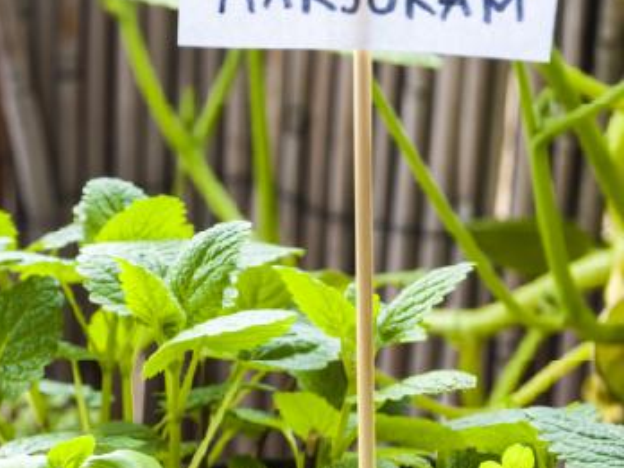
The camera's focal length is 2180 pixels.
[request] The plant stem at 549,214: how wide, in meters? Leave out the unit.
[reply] 0.007
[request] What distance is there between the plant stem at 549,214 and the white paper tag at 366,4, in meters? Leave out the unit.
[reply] 0.251
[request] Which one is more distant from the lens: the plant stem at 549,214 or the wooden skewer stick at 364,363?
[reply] plant stem
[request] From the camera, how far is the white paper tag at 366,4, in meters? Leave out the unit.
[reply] 0.447
